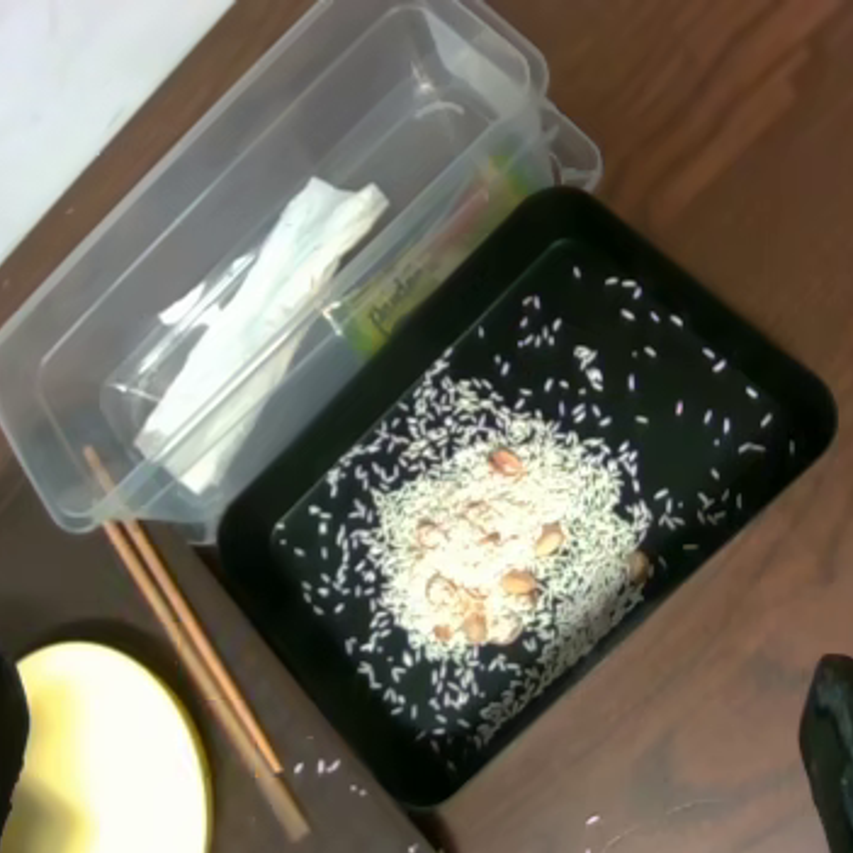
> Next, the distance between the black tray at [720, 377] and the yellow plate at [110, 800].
About 41.5 cm
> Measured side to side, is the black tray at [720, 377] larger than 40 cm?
Nope
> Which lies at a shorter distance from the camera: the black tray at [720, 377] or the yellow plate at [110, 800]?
The black tray
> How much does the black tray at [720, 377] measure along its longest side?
About 28.7 cm
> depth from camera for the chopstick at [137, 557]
About 48.5 cm
